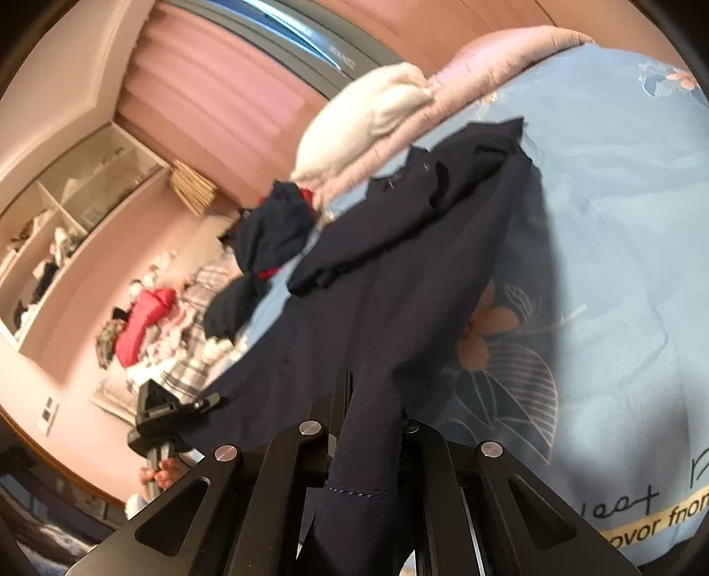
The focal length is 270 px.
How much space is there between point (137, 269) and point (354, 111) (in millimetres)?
1280

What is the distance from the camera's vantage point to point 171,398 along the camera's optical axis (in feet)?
1.02

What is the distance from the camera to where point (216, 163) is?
127.5 cm

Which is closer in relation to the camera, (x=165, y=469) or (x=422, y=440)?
(x=422, y=440)

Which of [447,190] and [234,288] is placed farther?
[234,288]

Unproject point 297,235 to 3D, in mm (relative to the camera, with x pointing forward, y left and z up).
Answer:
(723, 153, 179)

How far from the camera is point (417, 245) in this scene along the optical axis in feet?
0.97

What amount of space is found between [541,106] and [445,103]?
327 mm

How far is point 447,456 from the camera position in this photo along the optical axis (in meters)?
0.07

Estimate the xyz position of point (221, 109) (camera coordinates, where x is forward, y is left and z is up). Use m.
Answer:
(1.038, 0.684, 0.999)

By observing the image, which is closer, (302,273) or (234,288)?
(302,273)

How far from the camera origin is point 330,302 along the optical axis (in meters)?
0.38

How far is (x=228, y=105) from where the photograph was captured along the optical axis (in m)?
1.03

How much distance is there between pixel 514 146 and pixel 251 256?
2.322 ft

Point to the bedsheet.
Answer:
(620, 247)

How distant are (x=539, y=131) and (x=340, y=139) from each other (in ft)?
1.61

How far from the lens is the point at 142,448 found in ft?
0.79

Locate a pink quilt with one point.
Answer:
(488, 74)

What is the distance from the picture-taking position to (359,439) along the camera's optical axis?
72 mm
